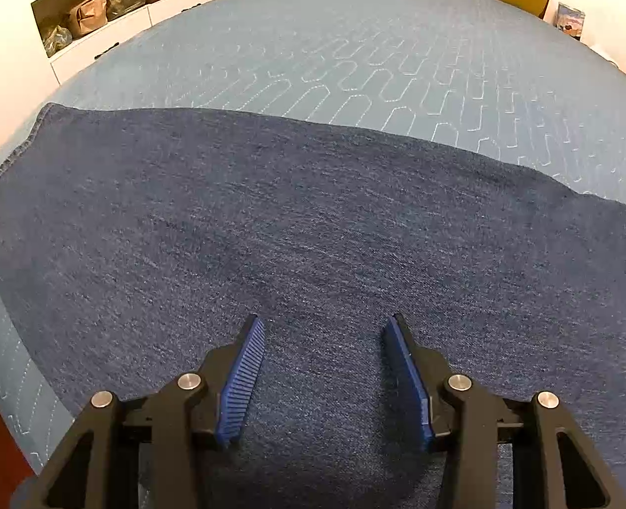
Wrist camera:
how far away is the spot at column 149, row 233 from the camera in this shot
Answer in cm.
13.6
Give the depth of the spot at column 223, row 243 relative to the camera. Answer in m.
0.131
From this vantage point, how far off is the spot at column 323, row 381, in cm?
10.2
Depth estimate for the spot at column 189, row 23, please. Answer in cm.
35.0
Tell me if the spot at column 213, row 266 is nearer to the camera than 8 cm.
no
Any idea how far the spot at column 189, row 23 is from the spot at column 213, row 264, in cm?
45.8
